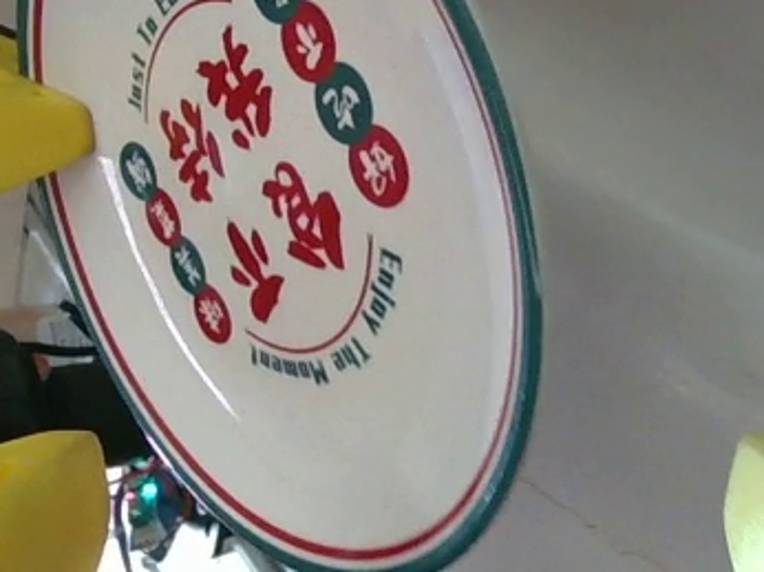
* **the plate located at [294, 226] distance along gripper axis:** 9.5 centimetres
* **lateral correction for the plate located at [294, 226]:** left
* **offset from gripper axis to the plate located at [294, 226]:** 2.7 centimetres to the left and 2.5 centimetres down
